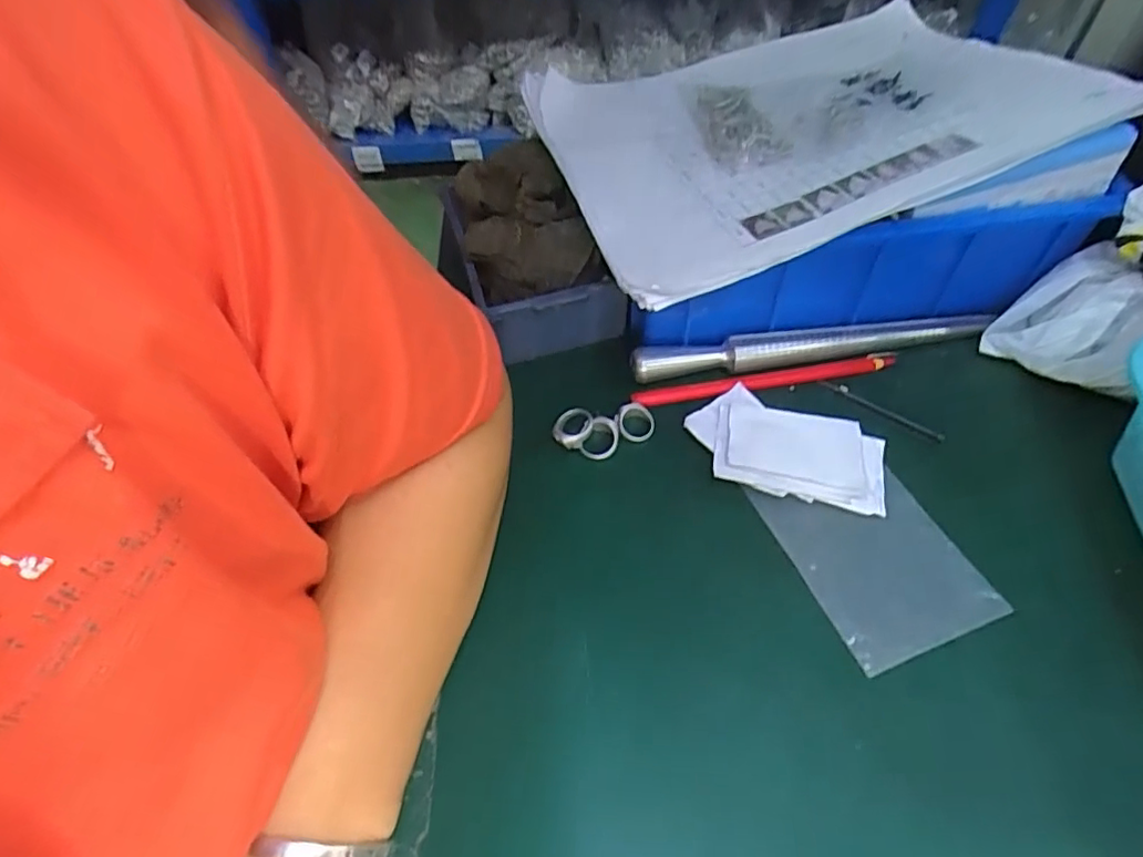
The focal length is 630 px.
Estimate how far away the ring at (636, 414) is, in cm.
36.9
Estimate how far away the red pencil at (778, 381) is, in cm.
39.0
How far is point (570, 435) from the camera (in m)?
0.362
